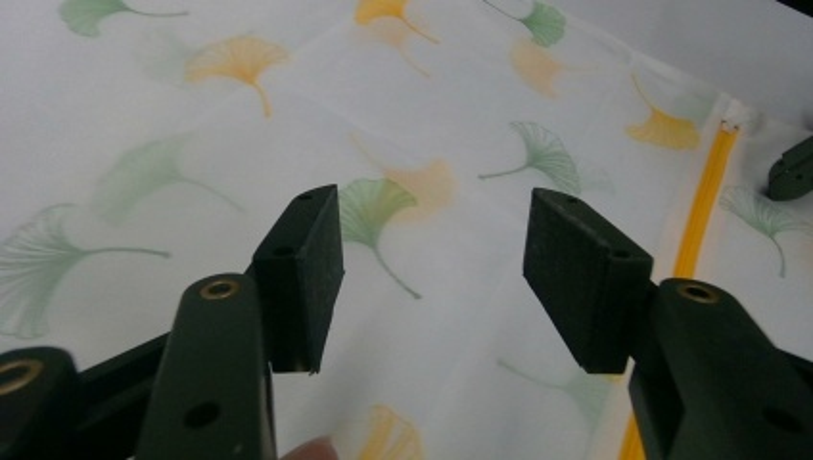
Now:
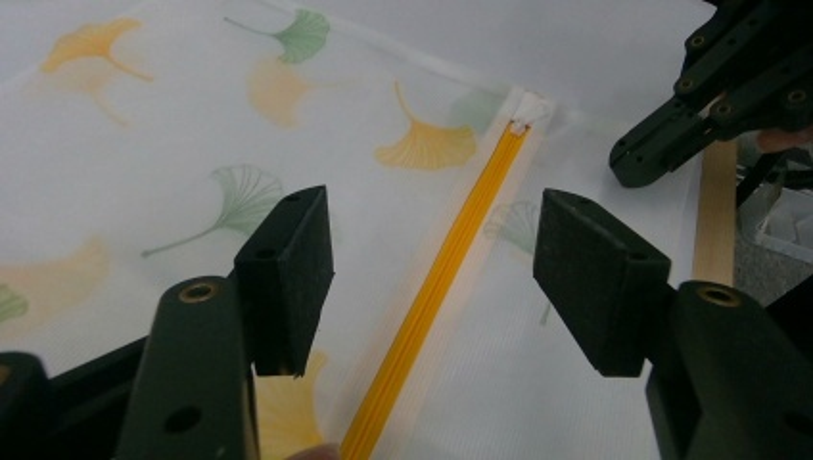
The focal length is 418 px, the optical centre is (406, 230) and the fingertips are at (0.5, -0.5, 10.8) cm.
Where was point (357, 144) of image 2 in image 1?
[609, 120]
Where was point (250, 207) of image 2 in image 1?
[546, 155]
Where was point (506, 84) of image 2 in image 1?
[713, 89]
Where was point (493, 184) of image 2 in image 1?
[718, 169]
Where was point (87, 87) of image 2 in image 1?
[392, 41]
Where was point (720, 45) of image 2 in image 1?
out of view
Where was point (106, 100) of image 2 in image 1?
[408, 54]
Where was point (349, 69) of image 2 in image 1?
[588, 59]
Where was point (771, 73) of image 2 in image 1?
out of view
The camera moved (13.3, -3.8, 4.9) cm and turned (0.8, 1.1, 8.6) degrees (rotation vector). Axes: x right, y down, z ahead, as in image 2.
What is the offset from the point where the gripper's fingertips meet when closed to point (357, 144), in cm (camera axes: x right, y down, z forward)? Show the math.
In image 1: (609, 120)
Lens distortion: small
With the camera's turn undone = (609, 120) rotated by (-0.8, -1.1, -8.6) degrees = (580, 99)
Disparity in x = 580 - 357 = 223 px
Pixels from centre = 580 - 406 = 174 px
Depth = (focal length * move right - pixels from centre * move ahead) / disparity = (418 * 13.3 - 174 * 4.9) / 223 = (5559.4 - 852.6) / 223 = 4706.8 / 223 = 21.1 cm
Right of the camera = (x - centre x) * depth / focal length = (357 - 406) * 21.1 / 418 = -2.5 cm
Down from the camera = (y - centre y) * depth / focal length = (144 - 230) * 21.1 / 418 = -4.3 cm
From the fingertips = (right, down, depth) - fingertips = (-2.5, -4.3, 21.1) - (0.5, -0.5, 10.8) = (-3.0, -3.8, 10.3) cm
Between the fingers? no
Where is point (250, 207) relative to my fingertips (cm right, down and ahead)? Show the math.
In image 1: (546, 155)
Lens distortion: small
With the camera's turn undone = (546, 155) rotated by (-0.8, -1.1, -8.6) degrees = (525, 142)
Disparity in x = 525 - 250 = 275 px
Pixels from centre = 525 - 406 = 119 px
Depth = (focal length * move right - pixels from centre * move ahead) / disparity = (418 * 13.3 - 119 * 4.9) / 275 = (5559.4 - 583.1) / 275 = 4976.3 / 275 = 18.1 cm
Right of the camera = (x - centre x) * depth / focal length = (250 - 406) * 18.1 / 418 = -6.8 cm
Down from the camera = (y - centre y) * depth / focal length = (207 - 230) * 18.1 / 418 = -1.0 cm
From the fingertips = (right, down, depth) - fingertips = (-6.8, -1.0, 18.1) - (0.5, -0.5, 10.8) = (-7.3, -0.5, 7.3) cm
Between the fingers? no
